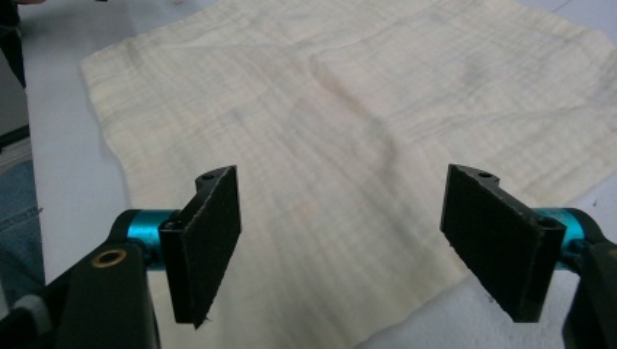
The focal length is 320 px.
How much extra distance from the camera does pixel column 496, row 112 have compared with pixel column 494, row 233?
9.5cm
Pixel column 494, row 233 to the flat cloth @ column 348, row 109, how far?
12.4cm
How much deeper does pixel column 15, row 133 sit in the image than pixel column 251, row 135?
101.5cm
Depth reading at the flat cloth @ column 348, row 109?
18.6cm
